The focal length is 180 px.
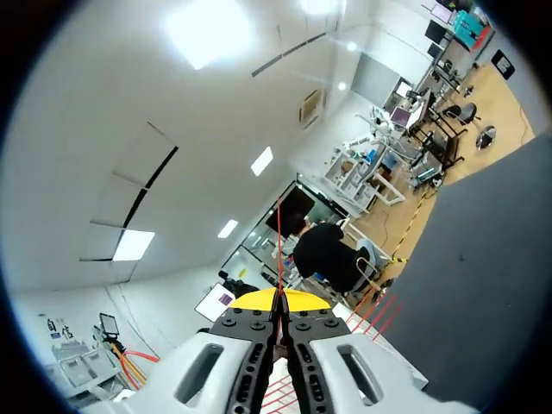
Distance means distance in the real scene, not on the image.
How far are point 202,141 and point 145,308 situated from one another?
2.73 meters

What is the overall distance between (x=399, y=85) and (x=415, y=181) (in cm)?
357.5

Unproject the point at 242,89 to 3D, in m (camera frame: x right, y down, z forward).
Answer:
(-0.471, -1.513, 1.866)

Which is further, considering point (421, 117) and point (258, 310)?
point (421, 117)

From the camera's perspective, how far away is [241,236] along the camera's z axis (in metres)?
6.04

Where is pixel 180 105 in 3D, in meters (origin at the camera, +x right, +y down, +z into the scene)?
(-0.975, -1.026, 1.361)

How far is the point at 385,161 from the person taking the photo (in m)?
4.51

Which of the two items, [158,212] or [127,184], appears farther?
[158,212]

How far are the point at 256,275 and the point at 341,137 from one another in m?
5.06

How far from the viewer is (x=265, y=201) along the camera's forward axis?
5905 mm

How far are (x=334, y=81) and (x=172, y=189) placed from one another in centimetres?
424.5

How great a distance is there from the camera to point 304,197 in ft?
7.46

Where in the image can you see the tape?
[279, 246]

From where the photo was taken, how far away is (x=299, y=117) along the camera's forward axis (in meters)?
3.72

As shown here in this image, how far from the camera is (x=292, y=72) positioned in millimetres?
2289

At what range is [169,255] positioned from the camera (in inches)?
120.28

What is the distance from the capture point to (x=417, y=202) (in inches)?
78.91

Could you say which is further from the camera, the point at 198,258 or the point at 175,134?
the point at 198,258
